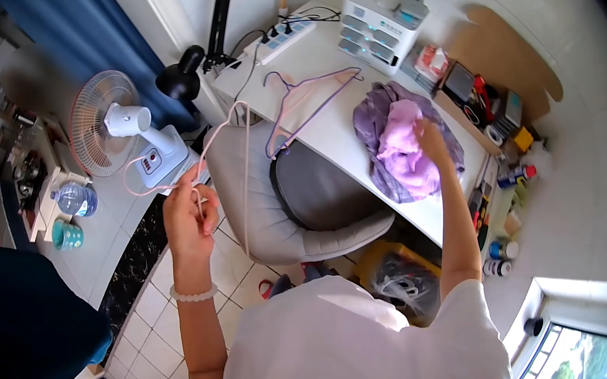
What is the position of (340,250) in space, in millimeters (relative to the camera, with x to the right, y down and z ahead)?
(119, 194, 742)

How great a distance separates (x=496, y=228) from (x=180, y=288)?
86.4 cm

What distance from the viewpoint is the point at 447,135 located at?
63.2cm

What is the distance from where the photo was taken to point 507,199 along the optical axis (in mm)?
586

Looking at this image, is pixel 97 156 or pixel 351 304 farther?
pixel 97 156

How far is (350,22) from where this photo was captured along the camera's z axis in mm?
555

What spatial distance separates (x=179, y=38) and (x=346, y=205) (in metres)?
0.850

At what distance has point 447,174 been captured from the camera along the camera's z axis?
0.378 m

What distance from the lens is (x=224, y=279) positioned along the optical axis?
132.5cm

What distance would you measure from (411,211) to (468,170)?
10.07 inches

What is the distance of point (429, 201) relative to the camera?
23.40 inches

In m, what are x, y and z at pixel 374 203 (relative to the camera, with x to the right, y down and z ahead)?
(0.291, 0.054, 0.949)

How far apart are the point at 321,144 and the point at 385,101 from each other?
218 millimetres

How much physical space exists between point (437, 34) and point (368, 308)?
0.889 meters

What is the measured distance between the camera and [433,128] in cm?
43.0

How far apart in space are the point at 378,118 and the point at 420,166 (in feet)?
0.542

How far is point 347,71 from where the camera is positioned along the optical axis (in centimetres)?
68.5

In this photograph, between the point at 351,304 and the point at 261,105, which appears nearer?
the point at 351,304

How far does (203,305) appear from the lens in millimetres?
273

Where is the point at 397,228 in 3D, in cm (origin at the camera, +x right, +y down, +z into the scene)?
(54.3, 21.9, 128.9)
